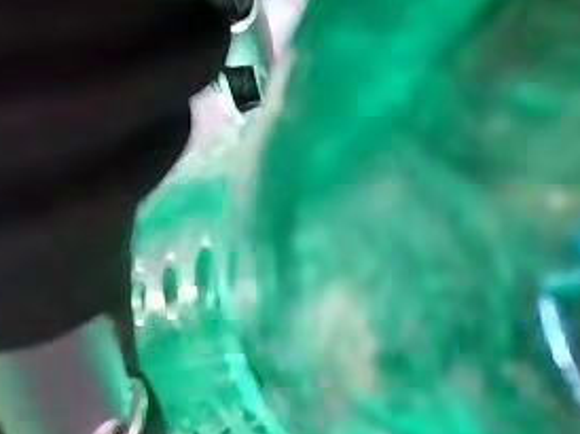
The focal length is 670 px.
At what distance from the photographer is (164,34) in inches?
2.95

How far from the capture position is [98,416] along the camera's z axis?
127 millimetres

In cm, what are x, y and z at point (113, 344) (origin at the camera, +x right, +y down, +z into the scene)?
(-3.1, 2.3, 11.9)

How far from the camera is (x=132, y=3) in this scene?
71 millimetres

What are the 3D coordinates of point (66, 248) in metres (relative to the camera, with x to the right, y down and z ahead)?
(-0.028, 0.004, 0.090)

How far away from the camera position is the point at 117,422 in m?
0.13

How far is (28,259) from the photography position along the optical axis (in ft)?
0.29

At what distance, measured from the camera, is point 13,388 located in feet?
0.36

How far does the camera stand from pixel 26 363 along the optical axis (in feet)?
0.35

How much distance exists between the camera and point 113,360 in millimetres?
121

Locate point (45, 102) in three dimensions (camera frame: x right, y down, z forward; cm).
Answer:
(-2.3, -1.1, 7.1)

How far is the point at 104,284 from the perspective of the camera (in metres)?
0.10
